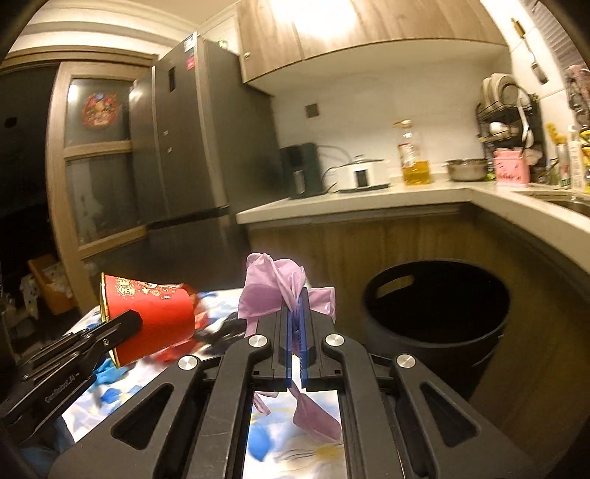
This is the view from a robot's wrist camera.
**Please tell me whether the round black plastic trash bin near x=435, y=313 or the crumpled lilac disposable glove near x=273, y=290 is farther from the camera. Return JSON.**
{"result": "round black plastic trash bin"}

**Which of the spot at x=437, y=231 or the spot at x=434, y=156 is the shorter distance from the camera? Return JSON.**
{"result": "spot at x=437, y=231"}

**Camera-to-spot at x=299, y=281 range (inches)? Return JSON.**
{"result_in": 4.7}

**Checking: how far is the spot at x=346, y=355 from my camera right now (inches)? Return JSON.**
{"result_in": 2.8}

**So how far away from us is the spot at x=198, y=65 in this picture (inches)? Return JSON.**
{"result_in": 30.0}

